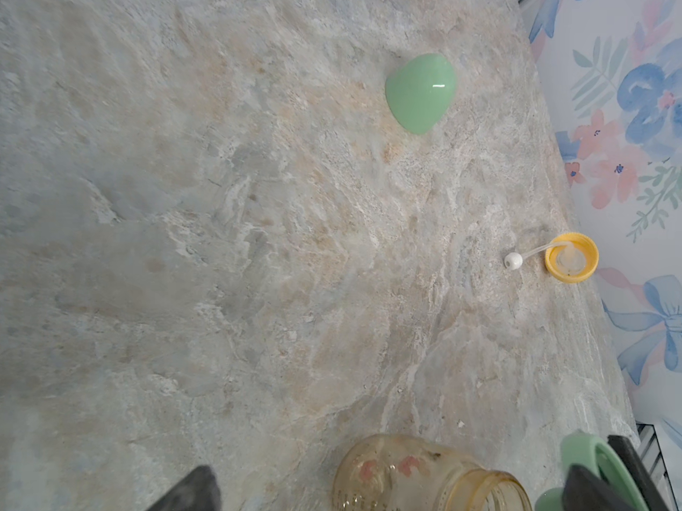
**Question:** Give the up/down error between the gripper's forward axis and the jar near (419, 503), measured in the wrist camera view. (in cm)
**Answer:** 8.3 cm down

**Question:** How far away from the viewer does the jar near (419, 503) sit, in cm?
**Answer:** 17.4 cm

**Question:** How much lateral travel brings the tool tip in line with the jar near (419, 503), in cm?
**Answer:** 1.3 cm right

